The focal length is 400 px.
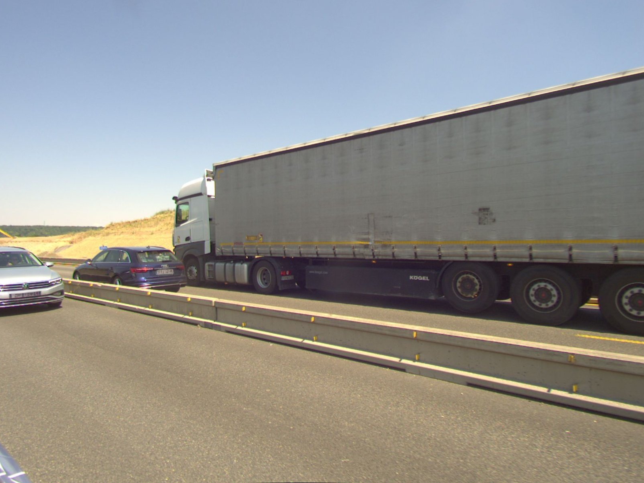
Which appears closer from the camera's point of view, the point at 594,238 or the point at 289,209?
the point at 594,238

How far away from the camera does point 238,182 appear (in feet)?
39.4

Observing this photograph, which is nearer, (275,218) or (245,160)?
(275,218)

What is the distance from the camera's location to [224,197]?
13.1m

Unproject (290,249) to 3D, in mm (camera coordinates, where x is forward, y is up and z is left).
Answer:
(10740, -213, 863)

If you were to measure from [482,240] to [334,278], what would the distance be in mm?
4506

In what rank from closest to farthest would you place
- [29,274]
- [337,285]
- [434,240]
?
1. [434,240]
2. [29,274]
3. [337,285]

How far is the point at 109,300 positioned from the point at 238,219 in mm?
4196

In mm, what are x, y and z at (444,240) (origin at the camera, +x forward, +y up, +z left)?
(8126, 15, -2430)

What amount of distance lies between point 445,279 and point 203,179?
8.87 m

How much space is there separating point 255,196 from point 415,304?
535 cm

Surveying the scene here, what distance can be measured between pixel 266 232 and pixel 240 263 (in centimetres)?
184

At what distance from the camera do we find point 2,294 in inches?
369

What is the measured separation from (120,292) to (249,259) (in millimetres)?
5106

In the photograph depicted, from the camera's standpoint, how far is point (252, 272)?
1168cm

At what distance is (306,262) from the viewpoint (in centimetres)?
1071

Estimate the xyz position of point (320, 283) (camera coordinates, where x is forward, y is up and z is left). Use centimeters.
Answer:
(1191, -121, 7)

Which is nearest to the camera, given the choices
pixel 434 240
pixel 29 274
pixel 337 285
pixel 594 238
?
pixel 594 238

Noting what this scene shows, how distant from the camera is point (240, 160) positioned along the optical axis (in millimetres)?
11957

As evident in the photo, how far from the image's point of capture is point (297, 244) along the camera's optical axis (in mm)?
10480

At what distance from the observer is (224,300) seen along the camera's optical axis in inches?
412

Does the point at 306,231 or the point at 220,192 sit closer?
the point at 306,231

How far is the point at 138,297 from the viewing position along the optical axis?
8674 mm
